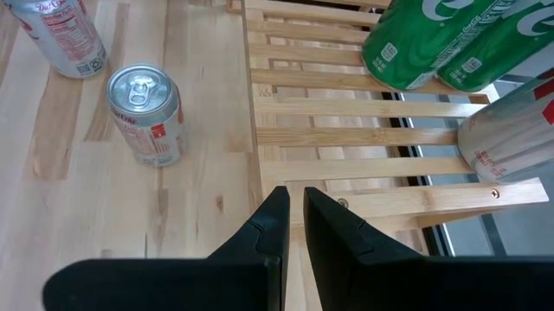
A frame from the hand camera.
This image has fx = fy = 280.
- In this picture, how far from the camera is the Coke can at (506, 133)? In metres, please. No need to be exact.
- 0.20 m
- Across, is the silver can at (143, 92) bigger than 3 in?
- no
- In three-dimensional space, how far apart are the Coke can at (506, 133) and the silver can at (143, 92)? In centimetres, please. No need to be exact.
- 29 cm
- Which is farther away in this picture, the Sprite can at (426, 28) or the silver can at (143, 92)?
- the silver can
